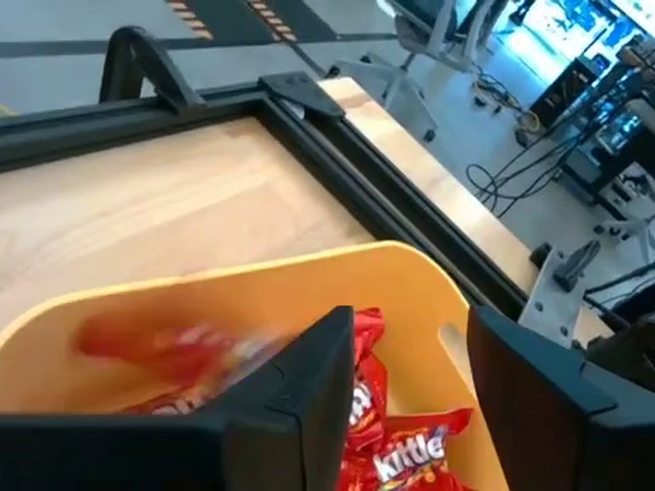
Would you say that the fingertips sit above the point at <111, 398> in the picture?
yes

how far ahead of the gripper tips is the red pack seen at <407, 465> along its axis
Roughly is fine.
around 0.08m

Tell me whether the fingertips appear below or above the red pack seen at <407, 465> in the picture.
above

